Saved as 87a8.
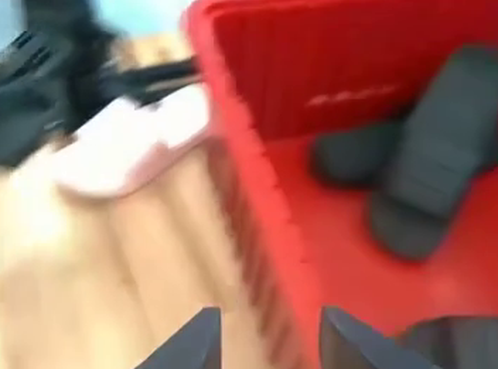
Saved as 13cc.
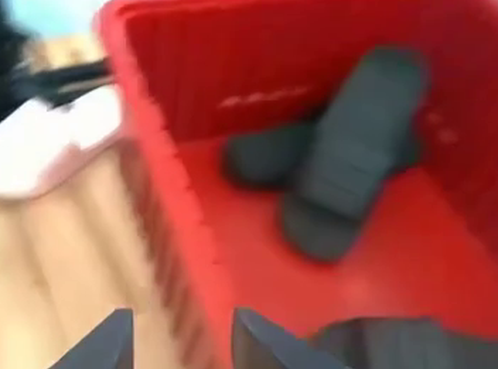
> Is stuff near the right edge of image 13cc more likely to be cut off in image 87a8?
Yes
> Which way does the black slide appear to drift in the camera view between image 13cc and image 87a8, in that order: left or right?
Right
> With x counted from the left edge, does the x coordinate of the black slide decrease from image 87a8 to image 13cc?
Yes
